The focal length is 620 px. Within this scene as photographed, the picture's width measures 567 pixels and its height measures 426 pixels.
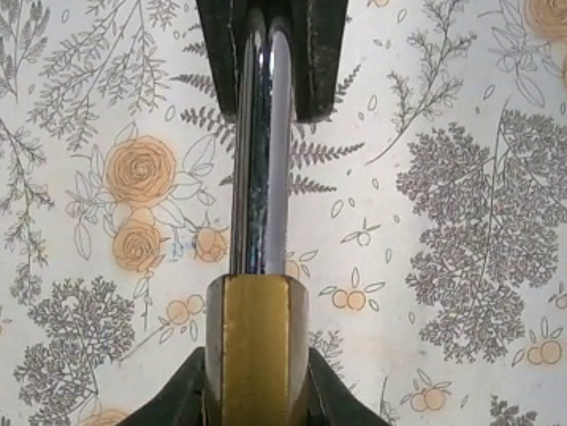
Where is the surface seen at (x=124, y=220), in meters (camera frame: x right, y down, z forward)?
(-0.086, 0.005, 0.333)

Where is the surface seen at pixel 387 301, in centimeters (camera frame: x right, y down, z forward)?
(5.1, 4.4, 30.9)

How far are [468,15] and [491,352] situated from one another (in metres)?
0.177

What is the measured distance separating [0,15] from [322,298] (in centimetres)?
25.2

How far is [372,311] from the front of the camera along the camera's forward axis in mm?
309

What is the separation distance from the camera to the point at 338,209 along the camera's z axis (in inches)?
12.73

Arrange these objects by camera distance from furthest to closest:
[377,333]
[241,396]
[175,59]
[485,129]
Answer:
[175,59]
[485,129]
[377,333]
[241,396]

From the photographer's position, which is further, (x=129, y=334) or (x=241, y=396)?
(x=129, y=334)

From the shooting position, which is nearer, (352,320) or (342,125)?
(352,320)

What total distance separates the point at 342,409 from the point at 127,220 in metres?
0.253

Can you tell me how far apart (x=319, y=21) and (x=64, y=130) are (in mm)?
283

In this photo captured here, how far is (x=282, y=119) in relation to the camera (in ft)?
0.317

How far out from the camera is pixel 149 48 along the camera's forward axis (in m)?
0.357

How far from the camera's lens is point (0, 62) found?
1.196 ft

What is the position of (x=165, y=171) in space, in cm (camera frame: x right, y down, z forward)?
(-6.4, -2.2, 33.8)

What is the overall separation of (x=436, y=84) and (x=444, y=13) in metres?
0.040

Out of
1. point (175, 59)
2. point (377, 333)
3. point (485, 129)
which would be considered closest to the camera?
point (377, 333)

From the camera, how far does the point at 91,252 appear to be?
1.085 ft

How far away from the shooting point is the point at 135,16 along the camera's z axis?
363 millimetres

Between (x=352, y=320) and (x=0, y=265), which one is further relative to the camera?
(x=0, y=265)

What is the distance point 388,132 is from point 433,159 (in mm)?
27

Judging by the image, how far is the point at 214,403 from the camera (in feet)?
0.277

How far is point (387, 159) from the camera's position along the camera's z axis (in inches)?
12.90
